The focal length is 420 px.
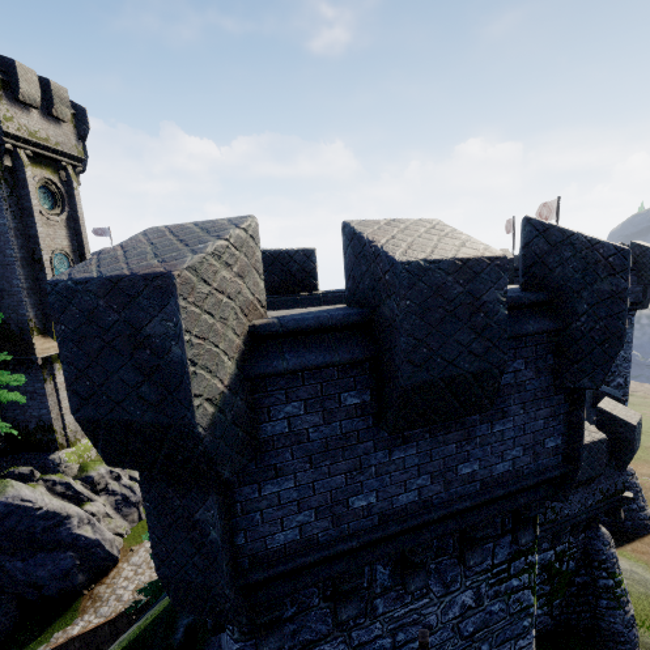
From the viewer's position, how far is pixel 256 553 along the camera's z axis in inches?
163

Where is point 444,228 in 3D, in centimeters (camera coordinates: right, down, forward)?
(143, -113, 498)

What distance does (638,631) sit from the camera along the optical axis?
50.6 feet

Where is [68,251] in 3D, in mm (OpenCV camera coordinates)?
(-15332, -4285, 26856)

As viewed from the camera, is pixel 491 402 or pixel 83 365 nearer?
pixel 83 365

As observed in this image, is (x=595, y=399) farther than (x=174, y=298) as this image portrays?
Yes

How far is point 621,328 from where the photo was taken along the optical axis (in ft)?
16.5

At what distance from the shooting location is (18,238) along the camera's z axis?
78.0 ft

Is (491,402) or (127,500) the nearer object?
(491,402)

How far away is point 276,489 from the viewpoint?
13.6 feet

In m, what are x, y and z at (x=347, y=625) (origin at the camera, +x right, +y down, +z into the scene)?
(0.30, 3.94, 5.16)

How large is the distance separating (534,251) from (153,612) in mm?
10331

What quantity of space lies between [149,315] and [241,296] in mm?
847

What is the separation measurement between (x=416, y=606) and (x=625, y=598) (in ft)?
49.4

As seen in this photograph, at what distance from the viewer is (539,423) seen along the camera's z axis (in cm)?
543

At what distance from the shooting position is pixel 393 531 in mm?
4636

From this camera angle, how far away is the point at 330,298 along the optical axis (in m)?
9.52

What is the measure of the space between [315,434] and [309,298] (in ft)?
17.6

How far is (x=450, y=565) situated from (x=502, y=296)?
4047 millimetres

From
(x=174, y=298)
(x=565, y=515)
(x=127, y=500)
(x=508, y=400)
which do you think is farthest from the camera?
(x=127, y=500)

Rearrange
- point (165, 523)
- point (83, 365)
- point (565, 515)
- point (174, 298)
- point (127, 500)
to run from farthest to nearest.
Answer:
point (127, 500), point (565, 515), point (165, 523), point (83, 365), point (174, 298)

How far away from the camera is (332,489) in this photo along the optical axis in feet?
14.4

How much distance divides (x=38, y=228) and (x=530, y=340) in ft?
87.6
